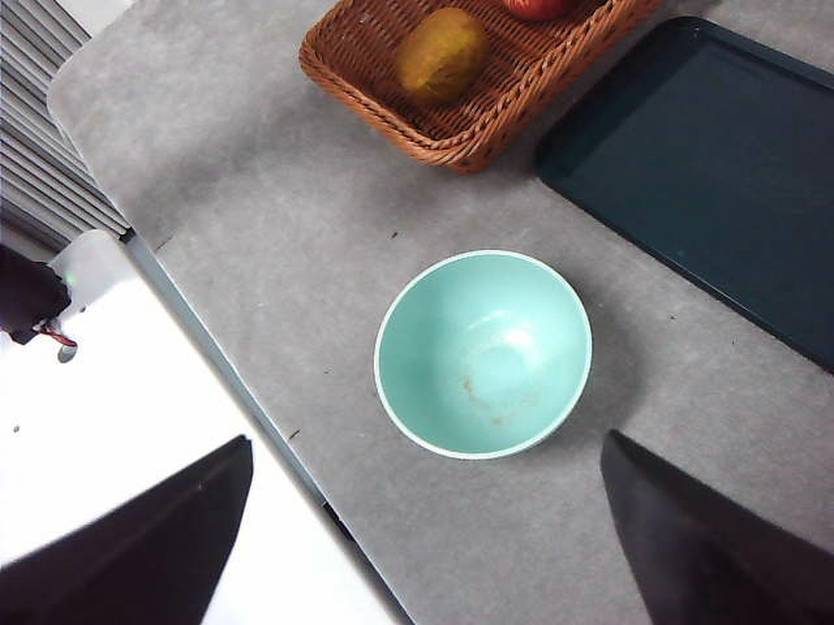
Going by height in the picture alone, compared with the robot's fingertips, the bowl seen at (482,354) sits higher.
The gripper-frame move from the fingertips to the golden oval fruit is 11 millimetres right, 90 millimetres up and 345 millimetres forward.
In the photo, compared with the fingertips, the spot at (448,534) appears lower.
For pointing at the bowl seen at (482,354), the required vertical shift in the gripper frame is down.
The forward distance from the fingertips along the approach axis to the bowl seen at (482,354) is 230 millimetres.
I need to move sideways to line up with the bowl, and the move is 35 millimetres right.
